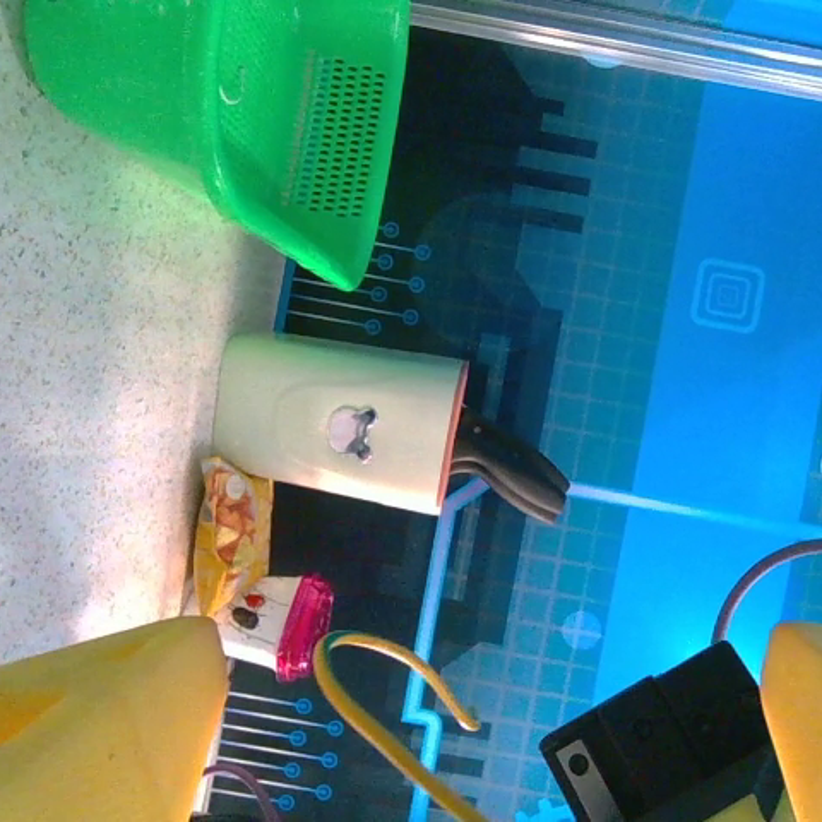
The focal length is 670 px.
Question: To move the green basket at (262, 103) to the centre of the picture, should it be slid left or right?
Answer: right

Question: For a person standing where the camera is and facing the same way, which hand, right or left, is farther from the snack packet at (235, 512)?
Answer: right

